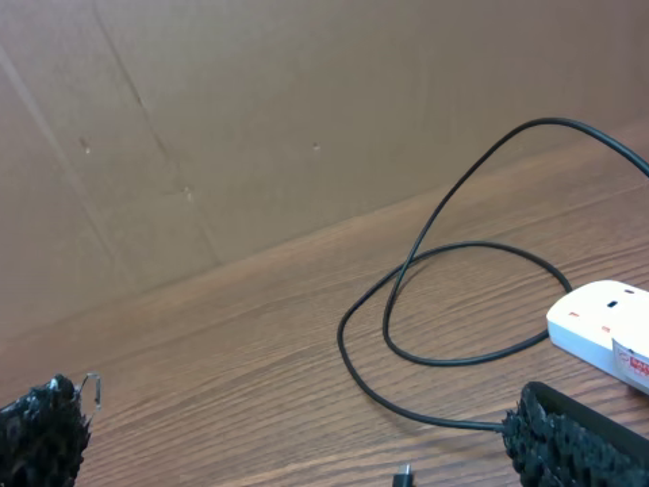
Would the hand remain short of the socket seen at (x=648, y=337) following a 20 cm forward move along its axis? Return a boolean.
False
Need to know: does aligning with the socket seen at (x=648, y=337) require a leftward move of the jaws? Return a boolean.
False
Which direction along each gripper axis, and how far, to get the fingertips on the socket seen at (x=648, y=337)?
Right by 18.2 cm, then down by 7.2 cm, then forward by 12.0 cm
